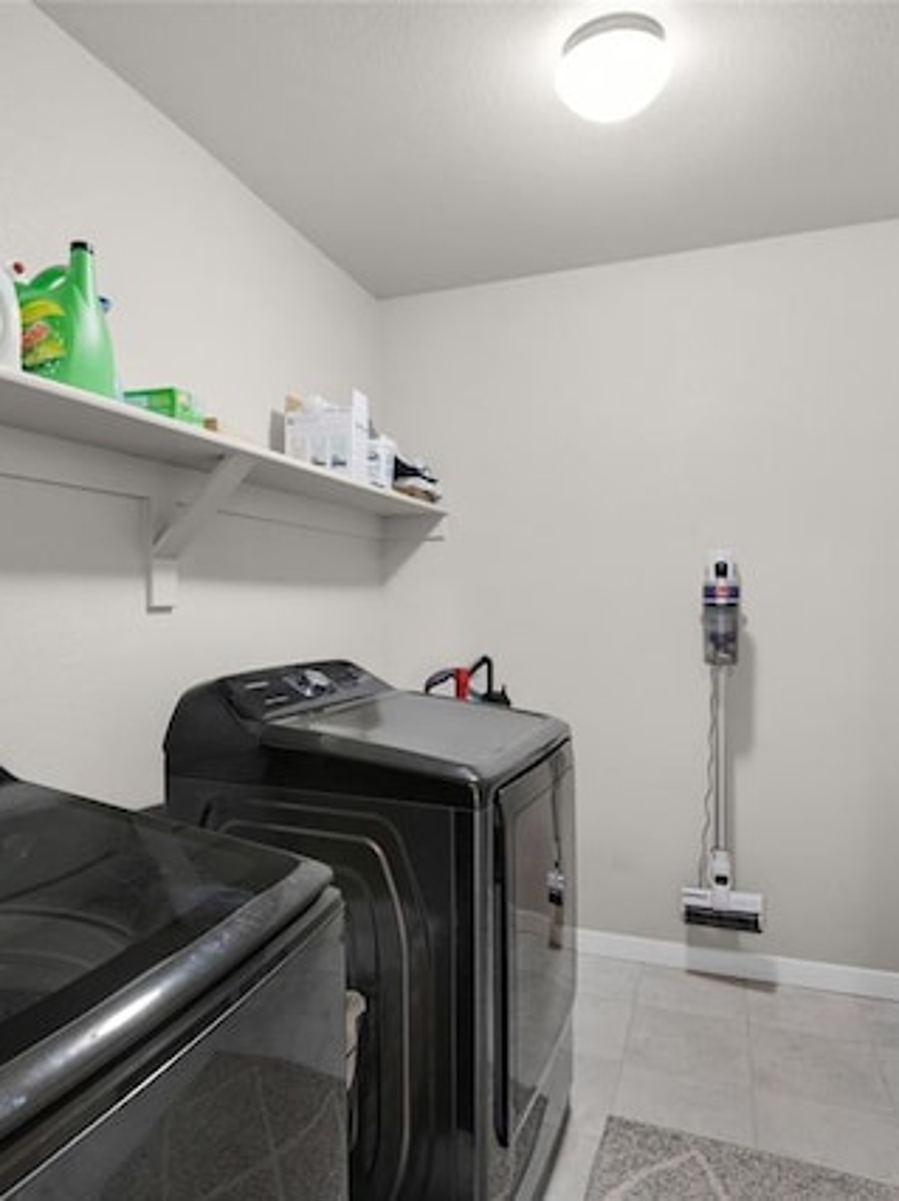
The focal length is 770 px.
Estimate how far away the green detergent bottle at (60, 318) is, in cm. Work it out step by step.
Edges: (77, 240), (98, 395)
Physical size ≈ 28.0 cm
Apparent size = √((98 - 77)² + (395 - 240)²) = 156 px
Distance from the camera = focal length · physical size / apparent size = 770 · 28.0 / 156 = 138.2 cm
